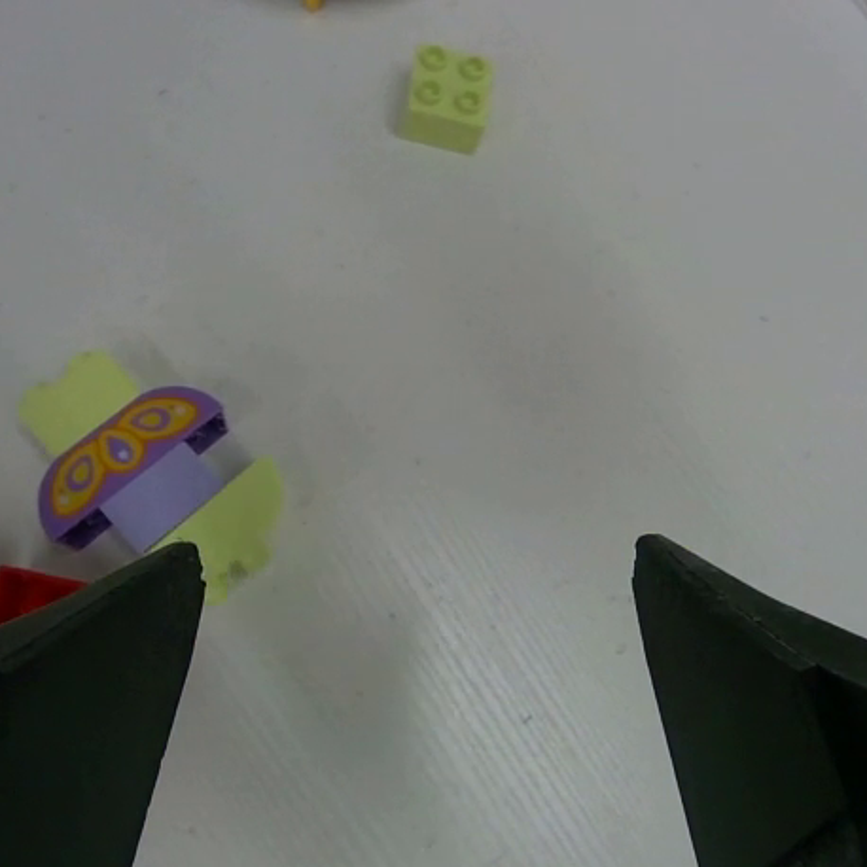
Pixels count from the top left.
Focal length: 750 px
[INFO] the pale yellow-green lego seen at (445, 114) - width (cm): 3
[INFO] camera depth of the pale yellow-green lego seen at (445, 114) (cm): 29
